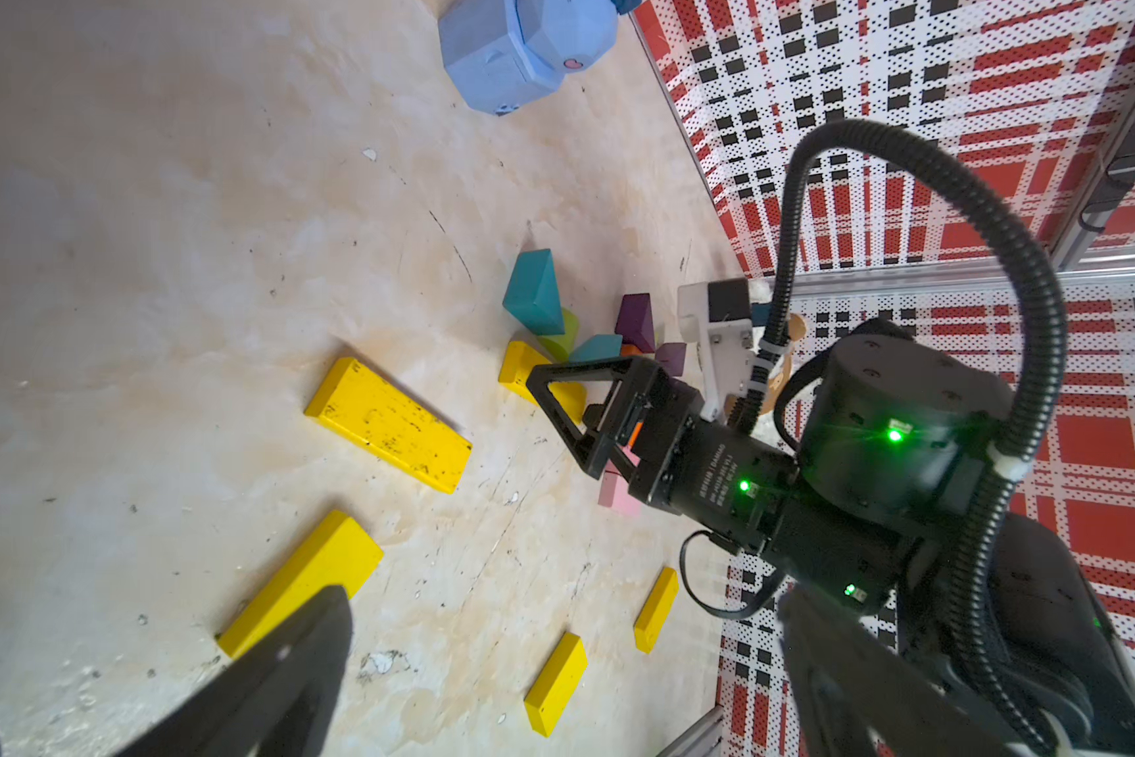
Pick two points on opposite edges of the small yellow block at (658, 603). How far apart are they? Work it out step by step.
Physical size ~ 9.3 cm
Endpoints: (638, 648), (674, 570)
Size in the image = sqrt((674 - 638)**2 + (648 - 570)**2) = 86 px
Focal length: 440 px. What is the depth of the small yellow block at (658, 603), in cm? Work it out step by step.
Depth = focal length * physical size / size in the image = 440 * 9.3 / 86 = 47.6 cm
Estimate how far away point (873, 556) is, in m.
0.201
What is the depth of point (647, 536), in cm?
50.7
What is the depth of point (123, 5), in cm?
15.3
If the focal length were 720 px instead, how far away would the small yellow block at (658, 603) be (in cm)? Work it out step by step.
Depth = focal length * physical size / size in the image = 720 * 9.3 / 86 = 77.9 cm
